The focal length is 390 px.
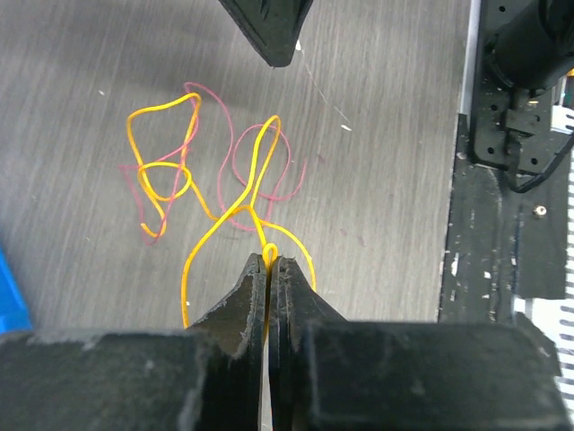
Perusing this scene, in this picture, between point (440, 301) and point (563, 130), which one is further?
point (563, 130)

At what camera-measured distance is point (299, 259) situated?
0.295 metres

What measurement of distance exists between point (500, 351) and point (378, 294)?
27.5 cm

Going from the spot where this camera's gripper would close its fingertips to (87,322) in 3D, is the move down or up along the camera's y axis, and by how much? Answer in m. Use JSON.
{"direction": "down", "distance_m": 0.056}

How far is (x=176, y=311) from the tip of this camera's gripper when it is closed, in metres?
0.154

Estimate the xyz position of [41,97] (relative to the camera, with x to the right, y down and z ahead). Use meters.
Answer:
(-0.186, -0.090, 0.290)

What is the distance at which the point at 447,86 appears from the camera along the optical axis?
0.343 metres

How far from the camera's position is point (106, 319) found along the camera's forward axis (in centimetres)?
26.7

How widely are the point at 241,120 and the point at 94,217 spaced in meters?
0.133

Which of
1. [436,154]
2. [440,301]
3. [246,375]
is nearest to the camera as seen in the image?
[246,375]

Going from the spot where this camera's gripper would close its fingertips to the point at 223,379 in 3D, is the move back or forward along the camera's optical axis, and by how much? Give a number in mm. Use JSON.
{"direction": "back", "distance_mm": 105}

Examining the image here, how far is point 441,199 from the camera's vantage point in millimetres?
321

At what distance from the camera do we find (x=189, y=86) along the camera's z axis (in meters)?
0.308

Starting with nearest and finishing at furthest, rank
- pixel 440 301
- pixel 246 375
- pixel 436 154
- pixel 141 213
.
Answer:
pixel 246 375, pixel 141 213, pixel 440 301, pixel 436 154

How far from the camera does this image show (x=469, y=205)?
1.061 feet

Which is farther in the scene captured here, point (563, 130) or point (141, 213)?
point (563, 130)

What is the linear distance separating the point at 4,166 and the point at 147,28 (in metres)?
0.153

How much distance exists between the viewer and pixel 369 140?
322mm

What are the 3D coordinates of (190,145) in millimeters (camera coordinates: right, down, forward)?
(-75, -55, 299)

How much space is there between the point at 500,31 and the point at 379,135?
5.61 inches

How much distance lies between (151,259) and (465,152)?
0.271 metres

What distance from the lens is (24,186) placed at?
0.906 ft

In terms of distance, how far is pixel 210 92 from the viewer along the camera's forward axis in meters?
0.310

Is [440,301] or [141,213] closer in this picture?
[141,213]

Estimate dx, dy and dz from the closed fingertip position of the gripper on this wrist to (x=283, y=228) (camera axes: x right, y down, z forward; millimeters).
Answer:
(3, -9, 148)

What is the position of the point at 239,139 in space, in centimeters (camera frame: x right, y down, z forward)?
(-3.7, -6.0, 30.6)

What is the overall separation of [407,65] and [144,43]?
22.3 centimetres
